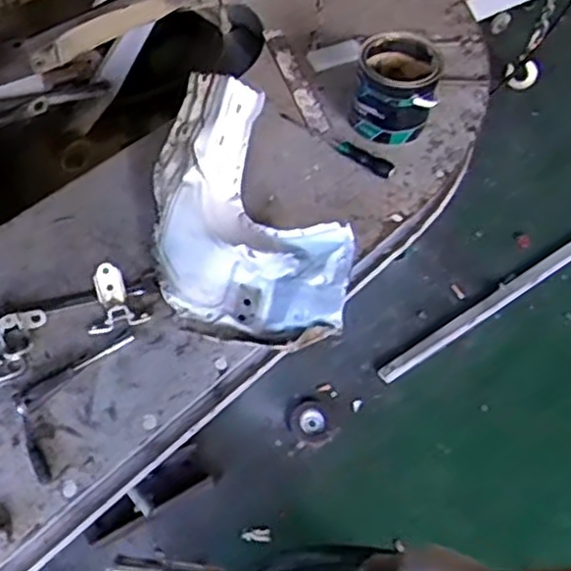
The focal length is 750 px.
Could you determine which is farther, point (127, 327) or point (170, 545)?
point (170, 545)

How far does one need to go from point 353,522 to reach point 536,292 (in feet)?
2.427

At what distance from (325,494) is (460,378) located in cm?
40.4

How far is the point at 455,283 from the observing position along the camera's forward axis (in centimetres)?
195.1

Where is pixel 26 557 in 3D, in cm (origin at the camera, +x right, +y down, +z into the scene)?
(-37.8, 39.6, 109.3)

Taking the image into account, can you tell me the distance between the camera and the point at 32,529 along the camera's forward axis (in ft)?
3.342

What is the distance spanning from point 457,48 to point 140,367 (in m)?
0.997

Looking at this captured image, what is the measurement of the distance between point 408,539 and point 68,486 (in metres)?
0.833

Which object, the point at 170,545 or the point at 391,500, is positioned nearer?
the point at 170,545

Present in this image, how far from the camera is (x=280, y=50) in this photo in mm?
1601

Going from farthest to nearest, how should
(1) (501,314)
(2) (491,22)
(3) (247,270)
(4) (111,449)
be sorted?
(2) (491,22), (1) (501,314), (3) (247,270), (4) (111,449)

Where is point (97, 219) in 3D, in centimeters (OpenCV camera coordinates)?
(-34.1, -11.9, 132.7)

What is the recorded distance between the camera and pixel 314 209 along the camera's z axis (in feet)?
4.578

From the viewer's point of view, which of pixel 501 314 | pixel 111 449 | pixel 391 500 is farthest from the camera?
pixel 501 314

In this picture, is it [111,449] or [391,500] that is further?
[391,500]

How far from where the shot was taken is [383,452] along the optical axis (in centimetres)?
170.0

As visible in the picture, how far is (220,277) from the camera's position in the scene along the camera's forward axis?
4.041 feet

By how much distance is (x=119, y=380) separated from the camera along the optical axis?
1.149 m

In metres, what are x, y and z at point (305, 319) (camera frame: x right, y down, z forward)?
(0.030, 0.053, 1.197)

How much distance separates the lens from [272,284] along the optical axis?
1229 mm

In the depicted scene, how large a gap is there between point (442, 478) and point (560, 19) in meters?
1.607

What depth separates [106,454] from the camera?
1081 millimetres

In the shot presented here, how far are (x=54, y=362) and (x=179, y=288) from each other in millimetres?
233
